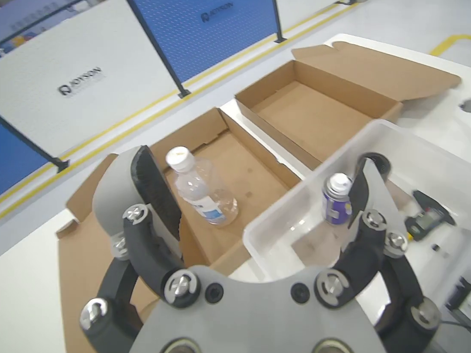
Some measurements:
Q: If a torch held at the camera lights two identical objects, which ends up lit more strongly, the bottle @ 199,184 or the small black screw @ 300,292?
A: the small black screw
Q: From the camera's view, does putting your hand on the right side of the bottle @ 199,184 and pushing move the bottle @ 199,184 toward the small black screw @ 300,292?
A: no
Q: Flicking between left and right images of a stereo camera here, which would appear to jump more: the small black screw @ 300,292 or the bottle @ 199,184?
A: the small black screw
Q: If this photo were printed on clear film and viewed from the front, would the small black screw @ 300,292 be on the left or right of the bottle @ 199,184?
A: right
